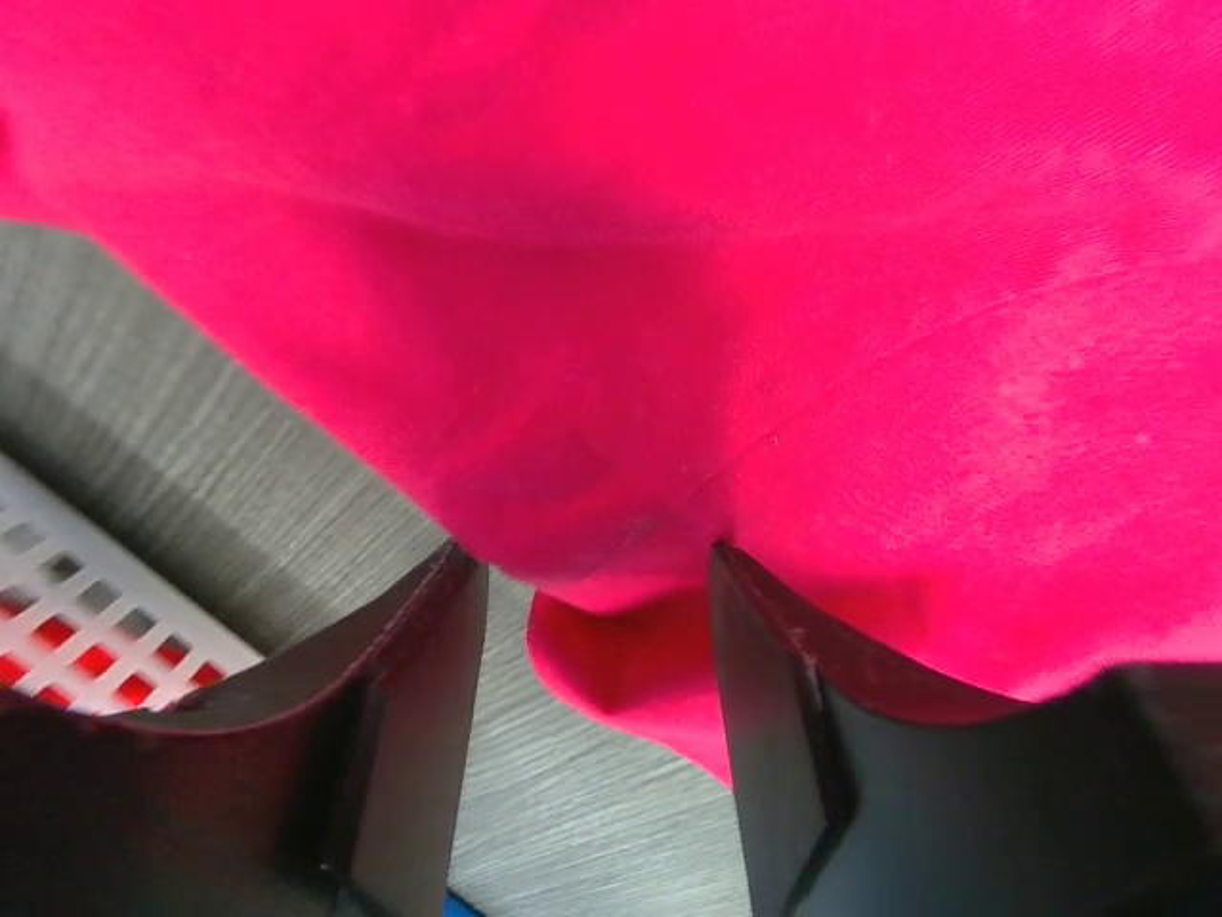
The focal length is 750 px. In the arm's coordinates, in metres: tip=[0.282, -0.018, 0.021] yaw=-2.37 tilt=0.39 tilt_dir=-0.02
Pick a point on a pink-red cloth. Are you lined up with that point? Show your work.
Pink-red cloth: at (837, 287)
Going straight down, the gripper lands at: (596, 554)
Error right in the image ≈ 0.037 m
Error up in the image ≈ 0.059 m
Image right, in the arm's axes = (cos(yaw), sin(yaw)) = (cos(-2.37), sin(-2.37)) = (-0.717, -0.697)
Image up, in the arm's axes = (-sin(yaw), cos(yaw)) = (0.697, -0.717)
Move = error right · image right + error up · image up = 0.037 · (-0.717, -0.697) + 0.059 · (0.697, -0.717) = (0.015, -0.068) m
New position = tip + move = (0.282, -0.018) + (0.015, -0.068) = (0.297, -0.086) m
Distance to move = √(0.015² + (-0.068)²) = 0.070 m
Lined up (within 0.02 m)? 0.070 ≥ 0.02, so no
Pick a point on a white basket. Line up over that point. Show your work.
White basket: at (100, 639)
Going straight down, the gripper lands at: (596, 554)
Error right in the image ≈ -0.109 m
Error up in the image ≈ -0.029 m
Image right, in the arm's axes = (cos(yaw), sin(yaw)) = (cos(-2.37), sin(-2.37)) = (-0.717, -0.697)
Image up, in the arm's axes = (-sin(yaw), cos(yaw)) = (0.697, -0.717)
Move = error right · image right + error up · image up = -0.109 · (-0.717, -0.697) + (-0.029) · (0.697, -0.717) = (0.058, 0.097) m
New position = tip + move = (0.282, -0.018) + (0.058, 0.097) = (0.340, 0.079) m
Distance to move = √(0.058² + 0.097²) = 0.113 m
Already lined up (within 0.02 m)? 0.113 ≥ 0.02, so no
